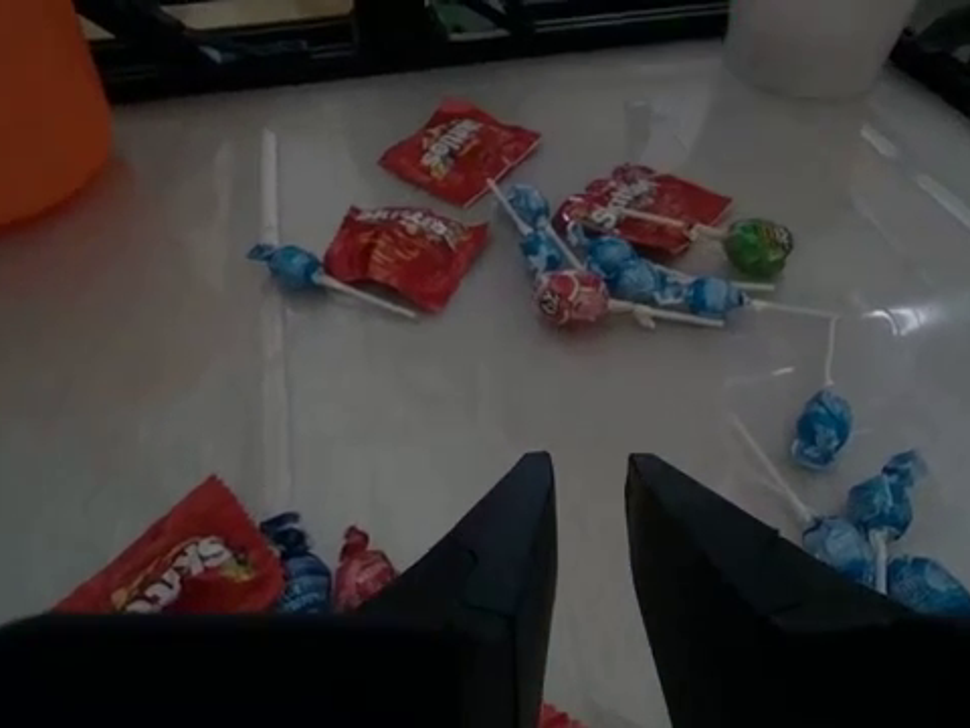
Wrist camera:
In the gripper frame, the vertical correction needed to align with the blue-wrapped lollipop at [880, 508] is 0.07 m down.
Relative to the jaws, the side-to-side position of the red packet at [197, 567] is 0.11 m left.
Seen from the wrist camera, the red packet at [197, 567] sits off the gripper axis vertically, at 0.07 m down.
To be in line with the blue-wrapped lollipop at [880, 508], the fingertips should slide 0.11 m right.
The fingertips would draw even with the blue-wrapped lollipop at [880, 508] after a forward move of 0.10 m.
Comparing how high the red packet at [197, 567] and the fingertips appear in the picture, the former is lower.
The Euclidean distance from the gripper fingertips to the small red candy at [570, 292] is 0.19 m.
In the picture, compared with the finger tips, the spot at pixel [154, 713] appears lower.
